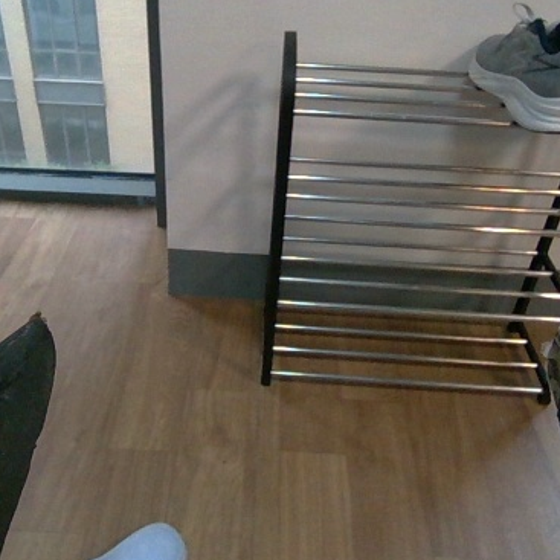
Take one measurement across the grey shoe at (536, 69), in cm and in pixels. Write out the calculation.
Real size ≈ 11.8 cm
Edge pixels: (520, 124), (550, 28)
Apparent size = √((550 − 520)² + (124 − 28)²) = 101 px
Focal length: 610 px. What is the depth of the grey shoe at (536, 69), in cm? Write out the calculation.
Depth = focal length × real size ÷ apparent size = 610 × 11.8 ÷ 101 = 71.3 cm
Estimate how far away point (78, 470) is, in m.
0.849
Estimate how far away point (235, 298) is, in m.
1.149
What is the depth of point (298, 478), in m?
0.825
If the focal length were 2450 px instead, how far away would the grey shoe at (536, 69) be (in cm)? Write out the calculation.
Depth = focal length × real size ÷ apparent size = 2450 × 11.8 ÷ 101 = 286.2 cm
